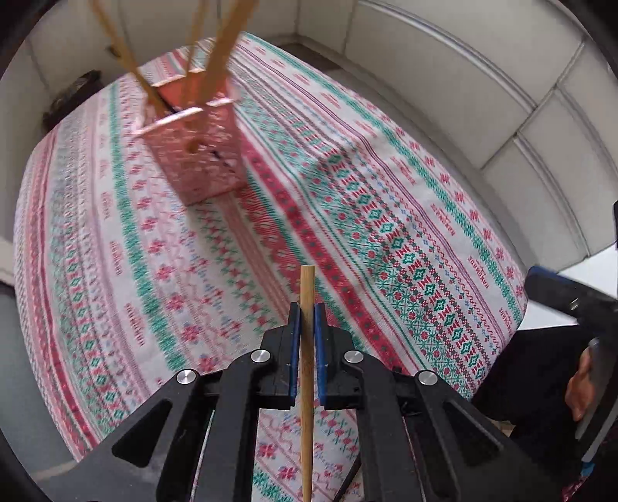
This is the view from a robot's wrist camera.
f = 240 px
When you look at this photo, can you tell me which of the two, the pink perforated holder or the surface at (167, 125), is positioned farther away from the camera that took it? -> the pink perforated holder
